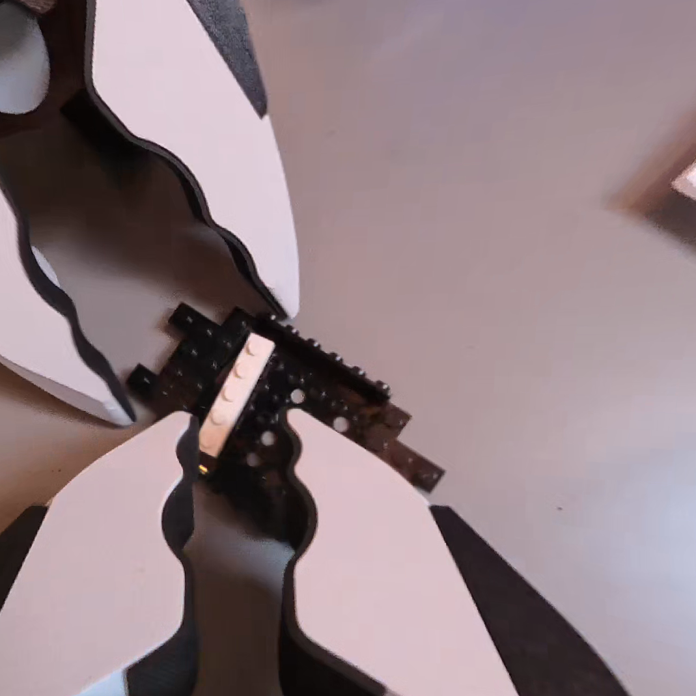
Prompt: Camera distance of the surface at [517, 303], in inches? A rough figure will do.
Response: About 7 in.

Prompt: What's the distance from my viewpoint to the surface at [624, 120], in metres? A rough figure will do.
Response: About 0.19 m.

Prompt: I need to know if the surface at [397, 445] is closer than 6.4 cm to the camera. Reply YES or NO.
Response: NO.

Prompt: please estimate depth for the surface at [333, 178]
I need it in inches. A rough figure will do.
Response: About 7 in.

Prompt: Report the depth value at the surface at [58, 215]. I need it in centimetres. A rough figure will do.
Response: About 19 cm.

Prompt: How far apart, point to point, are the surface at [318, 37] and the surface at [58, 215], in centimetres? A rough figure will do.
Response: About 11 cm.

